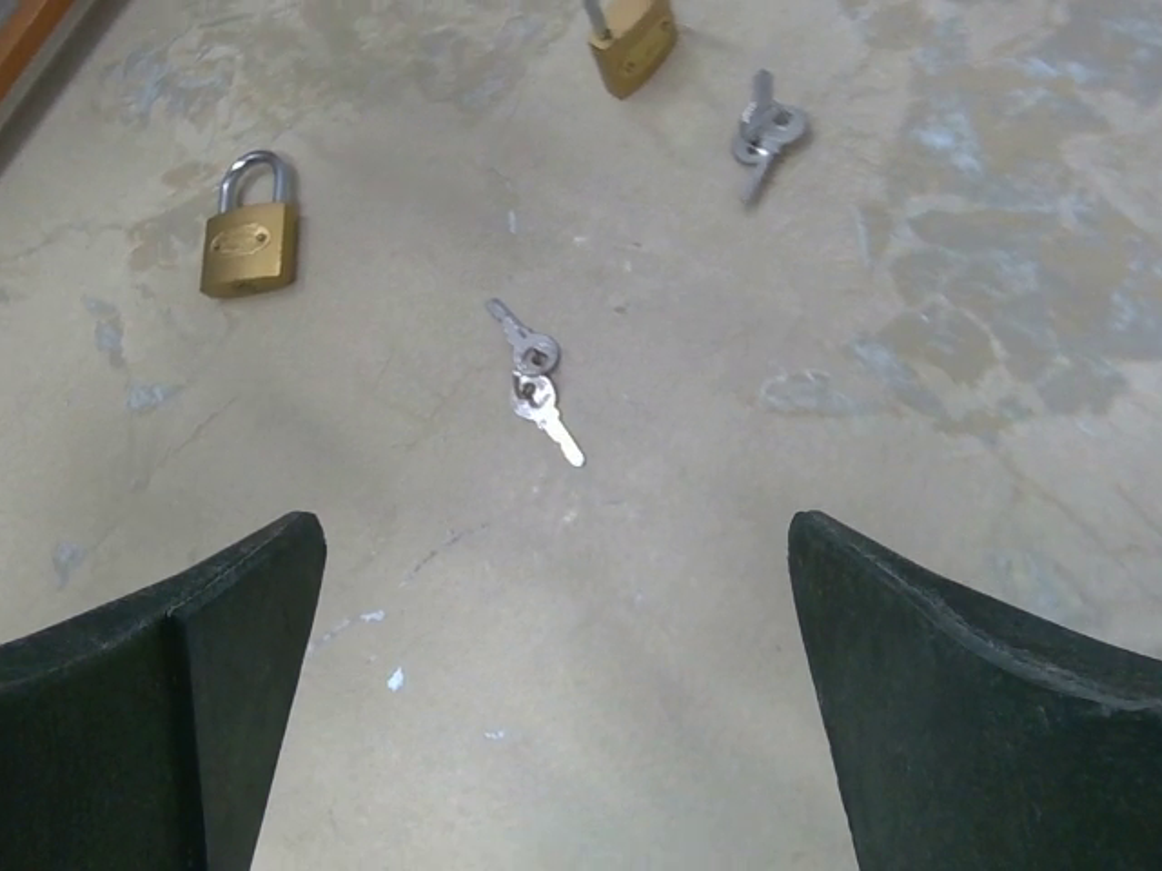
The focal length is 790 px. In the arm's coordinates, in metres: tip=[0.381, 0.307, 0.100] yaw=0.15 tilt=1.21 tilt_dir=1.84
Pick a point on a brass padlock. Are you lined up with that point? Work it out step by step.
Brass padlock: pixel (251, 231)
Spot straight below the gripper: (655, 582)
Offset right in the picture ≈ -0.146 m
Offset up in the picture ≈ 0.137 m
Picture right, in the arm's axes = (cos(yaw), sin(yaw)) = (cos(0.15), sin(0.15)) = (0.989, 0.149)
Picture up, in the arm's axes = (-sin(yaw), cos(yaw)) = (-0.149, 0.989)
Move = offset right · picture right + offset up · picture up = -0.146 · (0.989, 0.149) + 0.137 · (-0.149, 0.989) = (-0.165, 0.114) m
Target = tip + move = (0.381, 0.307) + (-0.165, 0.114) = (0.216, 0.421) m
Distance to move = √((-0.165)² + 0.114²) = 0.201 m
Lined up (within 0.02 m)? 0.201 ≥ 0.02, so no
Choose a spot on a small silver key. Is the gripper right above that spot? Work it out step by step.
Small silver key: pixel (534, 398)
Spot straight below the gripper: (655, 582)
Offset right in the picture ≈ -0.036 m
Offset up in the picture ≈ 0.061 m
Picture right, in the arm's axes = (cos(yaw), sin(yaw)) = (cos(0.15), sin(0.15)) = (0.989, 0.149)
Picture up, in the arm's axes = (-sin(yaw), cos(yaw)) = (-0.149, 0.989)
Move = offset right · picture right + offset up · picture up = -0.036 · (0.989, 0.149) + 0.061 · (-0.149, 0.989) = (-0.045, 0.055) m
Target = tip + move = (0.381, 0.307) + (-0.045, 0.055) = (0.336, 0.362) m
Distance to move = √((-0.045)² + 0.055²) = 0.071 m
Lined up (within 0.02 m)? 0.071 ≥ 0.02, so no
